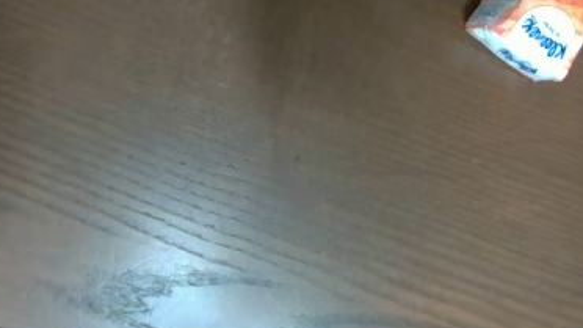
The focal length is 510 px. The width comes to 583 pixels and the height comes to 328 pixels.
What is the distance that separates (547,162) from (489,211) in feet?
0.14

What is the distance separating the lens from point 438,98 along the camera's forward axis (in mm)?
277

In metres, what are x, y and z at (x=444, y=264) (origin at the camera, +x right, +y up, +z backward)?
(0.089, -0.059, -0.289)

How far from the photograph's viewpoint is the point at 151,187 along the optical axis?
0.909 feet

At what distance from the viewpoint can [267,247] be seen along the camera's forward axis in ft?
0.93

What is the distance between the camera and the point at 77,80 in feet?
0.88

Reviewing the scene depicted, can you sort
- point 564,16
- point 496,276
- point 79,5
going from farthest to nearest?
point 496,276 → point 79,5 → point 564,16

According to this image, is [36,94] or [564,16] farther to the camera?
[36,94]

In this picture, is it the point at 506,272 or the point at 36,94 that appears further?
the point at 506,272

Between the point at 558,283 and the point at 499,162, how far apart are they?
0.281 ft

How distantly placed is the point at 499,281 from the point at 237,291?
0.15 m

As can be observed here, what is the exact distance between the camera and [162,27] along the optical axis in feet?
0.88

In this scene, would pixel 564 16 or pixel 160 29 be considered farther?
pixel 160 29

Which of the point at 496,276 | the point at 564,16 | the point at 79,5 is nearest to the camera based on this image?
the point at 564,16

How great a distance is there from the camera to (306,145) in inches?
10.94

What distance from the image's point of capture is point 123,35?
26.7 cm

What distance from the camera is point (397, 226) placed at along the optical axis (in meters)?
0.28

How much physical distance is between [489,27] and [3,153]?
25.5 cm

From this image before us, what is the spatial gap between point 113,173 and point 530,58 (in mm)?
223

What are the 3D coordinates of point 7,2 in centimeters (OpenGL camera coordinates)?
(-13.9, 7.9, -26.4)

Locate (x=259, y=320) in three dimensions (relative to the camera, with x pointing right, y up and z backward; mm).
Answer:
(-18, -89, -289)

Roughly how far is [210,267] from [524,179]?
18.6cm

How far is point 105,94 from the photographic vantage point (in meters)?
0.27
